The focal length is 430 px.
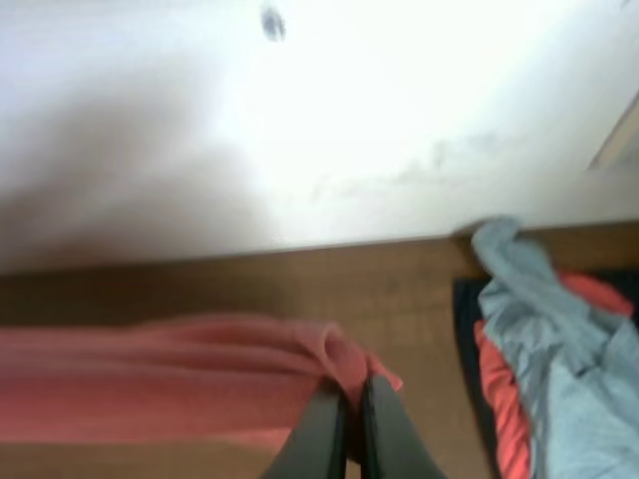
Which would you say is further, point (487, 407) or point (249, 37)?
point (487, 407)

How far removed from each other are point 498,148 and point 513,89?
8.0cm

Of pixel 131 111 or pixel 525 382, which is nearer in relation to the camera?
pixel 131 111

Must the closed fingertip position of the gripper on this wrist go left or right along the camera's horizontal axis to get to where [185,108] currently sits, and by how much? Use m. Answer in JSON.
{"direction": "left", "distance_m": 0.127}

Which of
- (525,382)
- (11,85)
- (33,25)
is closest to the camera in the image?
(33,25)

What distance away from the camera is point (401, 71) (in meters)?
0.371

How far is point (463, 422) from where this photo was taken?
18.75 inches

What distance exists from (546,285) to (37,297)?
66.0 cm

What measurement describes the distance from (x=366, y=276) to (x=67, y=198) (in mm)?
367

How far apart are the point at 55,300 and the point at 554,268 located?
2.203ft

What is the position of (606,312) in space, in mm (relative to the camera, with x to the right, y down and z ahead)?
(336, 85, 479)

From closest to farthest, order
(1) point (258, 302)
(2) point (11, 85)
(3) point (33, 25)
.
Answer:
(3) point (33, 25)
(2) point (11, 85)
(1) point (258, 302)

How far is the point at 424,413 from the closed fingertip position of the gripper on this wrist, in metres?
0.439

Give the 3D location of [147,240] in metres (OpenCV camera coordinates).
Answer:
(-0.222, 0.001, 0.577)

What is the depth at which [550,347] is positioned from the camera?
453 mm

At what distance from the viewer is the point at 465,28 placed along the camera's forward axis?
0.337 metres

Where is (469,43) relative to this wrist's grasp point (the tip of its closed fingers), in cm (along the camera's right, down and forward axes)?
(11.7, -19.7, 25.3)

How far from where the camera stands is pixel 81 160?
45.0 centimetres

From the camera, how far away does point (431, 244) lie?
1.972ft

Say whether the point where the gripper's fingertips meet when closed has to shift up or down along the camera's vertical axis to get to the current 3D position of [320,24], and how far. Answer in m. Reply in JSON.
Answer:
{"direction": "up", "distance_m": 0.200}

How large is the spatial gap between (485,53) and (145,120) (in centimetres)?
30.9

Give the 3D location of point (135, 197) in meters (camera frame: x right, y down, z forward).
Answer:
(-0.207, -0.047, 0.504)

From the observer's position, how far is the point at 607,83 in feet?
1.267

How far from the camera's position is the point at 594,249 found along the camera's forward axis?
0.572 m

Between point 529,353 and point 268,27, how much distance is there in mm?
418

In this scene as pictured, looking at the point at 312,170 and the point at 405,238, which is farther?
the point at 405,238

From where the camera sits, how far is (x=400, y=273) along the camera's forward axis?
0.582 metres
